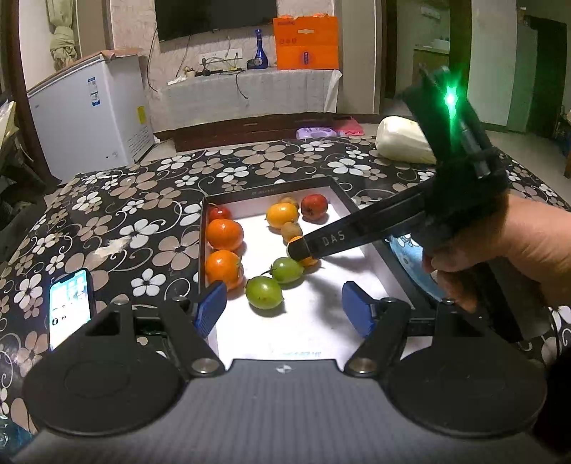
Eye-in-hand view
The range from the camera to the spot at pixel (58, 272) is 11.1 inches.
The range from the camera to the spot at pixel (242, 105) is 64.5 inches.
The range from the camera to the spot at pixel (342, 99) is 79.5 inches.
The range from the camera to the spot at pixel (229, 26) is 61.9 inches.
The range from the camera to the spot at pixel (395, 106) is 104.2 inches.
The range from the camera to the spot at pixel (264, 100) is 64.1 inches.
